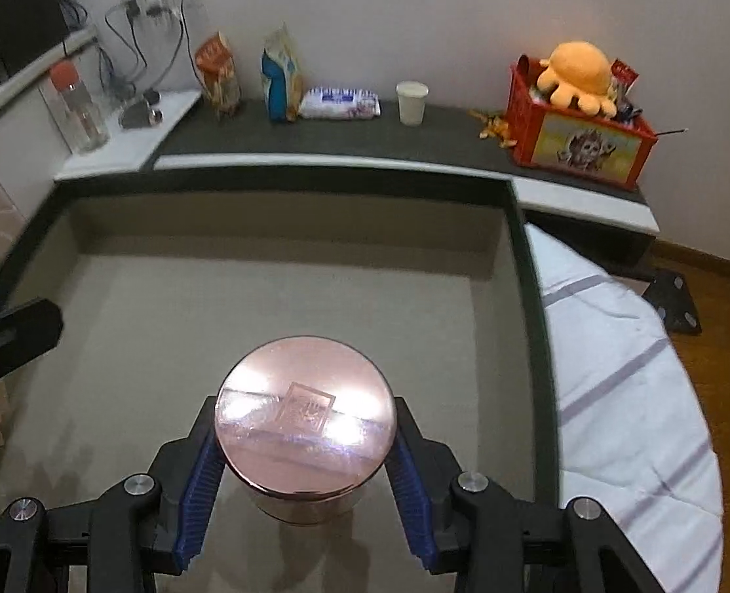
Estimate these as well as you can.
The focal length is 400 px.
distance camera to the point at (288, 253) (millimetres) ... 234
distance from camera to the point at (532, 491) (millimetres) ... 124
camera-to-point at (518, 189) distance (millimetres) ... 781
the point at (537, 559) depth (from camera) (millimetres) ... 65
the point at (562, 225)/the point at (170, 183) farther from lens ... point at (562, 225)
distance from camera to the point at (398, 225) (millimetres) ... 222
